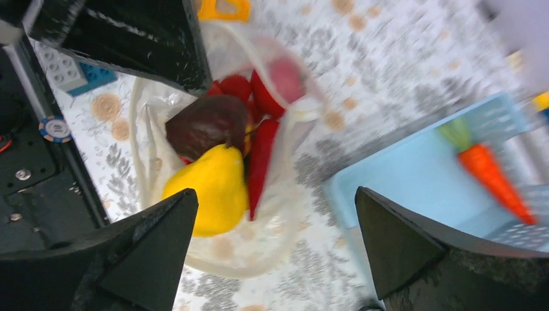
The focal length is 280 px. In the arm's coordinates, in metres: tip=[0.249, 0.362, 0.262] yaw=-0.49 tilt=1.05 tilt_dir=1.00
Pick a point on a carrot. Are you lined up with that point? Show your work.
Carrot: at (475, 157)
Going straight down, the gripper lands at: (253, 201)
Gap right in the image ≈ 0.332 m
Gap up in the image ≈ 0.065 m
Image right, in the arm's axes = (cos(yaw), sin(yaw)) = (cos(-0.49), sin(-0.49)) = (0.882, -0.471)
Image up, in the arm's axes = (-sin(yaw), cos(yaw)) = (0.471, 0.882)
Move = gap right × image right + gap up × image up = 0.332 × (0.882, -0.471) + 0.065 × (0.471, 0.882) = (0.323, -0.099) m
New position = tip + move = (0.249, 0.362) + (0.323, -0.099) = (0.572, 0.263) m
Length of the move = √(0.323² + (-0.099)²) = 0.338 m
Lined up (within 0.02 m)? 0.338 ≥ 0.02, so no
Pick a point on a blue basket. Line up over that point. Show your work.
Blue basket: at (412, 172)
Going straight down, the gripper lands at: (253, 201)
Gap right in the image ≈ 0.251 m
Gap up in the image ≈ 0.046 m
Image right, in the arm's axes = (cos(yaw), sin(yaw)) = (cos(-0.49), sin(-0.49)) = (0.882, -0.471)
Image up, in the arm's axes = (-sin(yaw), cos(yaw)) = (0.471, 0.882)
Move = gap right × image right + gap up × image up = 0.251 × (0.882, -0.471) + 0.046 × (0.471, 0.882) = (0.243, -0.078) m
New position = tip + move = (0.249, 0.362) + (0.243, -0.078) = (0.492, 0.284) m
Length of the move = √(0.243² + (-0.078)²) = 0.255 m
Lined up before the move (within 0.02 m)? 0.255 ≥ 0.02, so no
